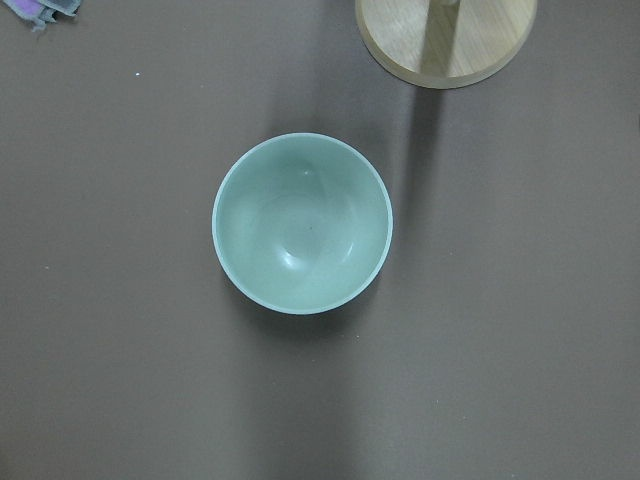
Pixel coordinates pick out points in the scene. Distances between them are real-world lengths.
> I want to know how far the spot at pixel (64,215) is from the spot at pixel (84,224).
0.8 inches
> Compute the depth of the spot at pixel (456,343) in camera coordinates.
15.0 inches
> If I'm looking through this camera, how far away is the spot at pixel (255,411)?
15.4 inches
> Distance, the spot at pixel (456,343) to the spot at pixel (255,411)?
7.0 inches
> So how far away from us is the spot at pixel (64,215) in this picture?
16.5 inches
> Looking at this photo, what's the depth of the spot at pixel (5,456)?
16.2 inches
